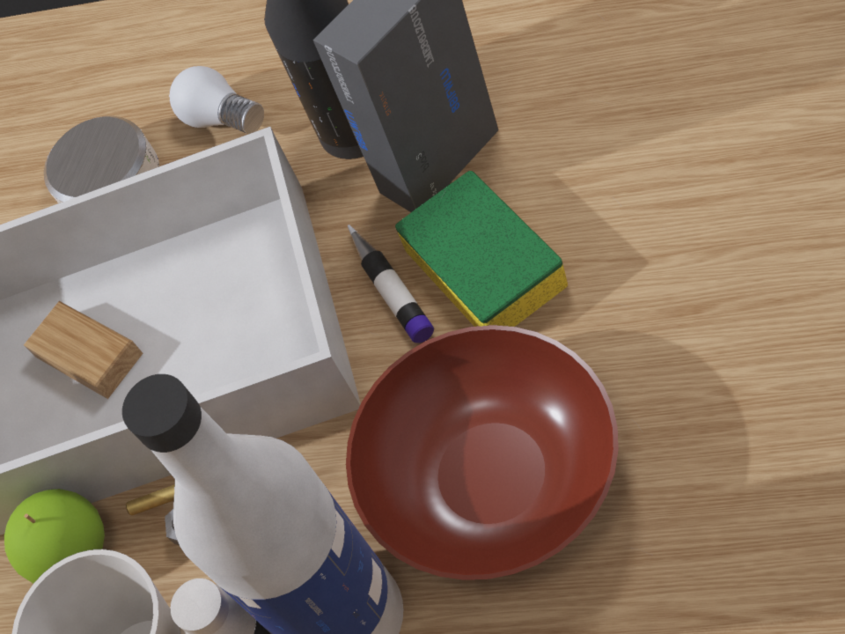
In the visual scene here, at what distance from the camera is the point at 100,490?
886mm

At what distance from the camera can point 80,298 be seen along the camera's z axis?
985 millimetres

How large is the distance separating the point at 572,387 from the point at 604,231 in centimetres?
13.9

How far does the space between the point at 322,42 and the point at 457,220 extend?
0.159 m

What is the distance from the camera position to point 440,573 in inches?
30.22

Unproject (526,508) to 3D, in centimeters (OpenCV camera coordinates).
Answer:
(6.5, 12.0, 82.0)

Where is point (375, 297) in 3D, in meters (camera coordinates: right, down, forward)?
(-0.034, -0.014, 0.930)

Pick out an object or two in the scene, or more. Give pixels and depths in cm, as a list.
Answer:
- bottle [210, 611]: 73.0 cm

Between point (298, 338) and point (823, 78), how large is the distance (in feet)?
1.374

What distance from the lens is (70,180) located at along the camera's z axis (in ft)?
3.292

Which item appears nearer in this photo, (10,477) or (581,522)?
(581,522)

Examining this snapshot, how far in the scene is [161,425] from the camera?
55.7cm

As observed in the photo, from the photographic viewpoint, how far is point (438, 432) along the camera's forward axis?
85.9 centimetres

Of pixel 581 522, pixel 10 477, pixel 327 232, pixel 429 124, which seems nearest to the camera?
pixel 581 522

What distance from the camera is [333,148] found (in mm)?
991

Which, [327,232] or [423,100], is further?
[327,232]

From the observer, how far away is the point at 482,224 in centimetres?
89.9

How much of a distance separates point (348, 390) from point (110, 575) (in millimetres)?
191
